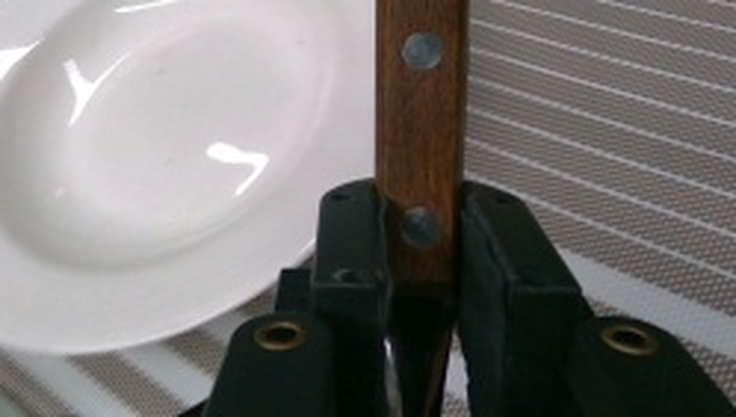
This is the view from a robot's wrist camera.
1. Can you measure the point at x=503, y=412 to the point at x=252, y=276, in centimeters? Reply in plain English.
The distance from the point at x=503, y=412 to the point at x=252, y=276 is 12.6 centimeters.
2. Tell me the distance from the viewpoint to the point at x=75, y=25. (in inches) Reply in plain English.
The point at x=75, y=25 is at a depth of 11.3 inches.
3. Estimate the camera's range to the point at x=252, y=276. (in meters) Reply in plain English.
Relative to the camera, the point at x=252, y=276 sits at a depth of 0.190 meters.
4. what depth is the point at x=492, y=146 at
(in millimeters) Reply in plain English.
In camera coordinates, the point at x=492, y=146 has a depth of 230 millimeters.
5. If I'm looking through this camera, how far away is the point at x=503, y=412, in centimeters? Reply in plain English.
The camera is separated from the point at x=503, y=412 by 7.4 centimeters.
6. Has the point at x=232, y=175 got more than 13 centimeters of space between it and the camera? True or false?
True.
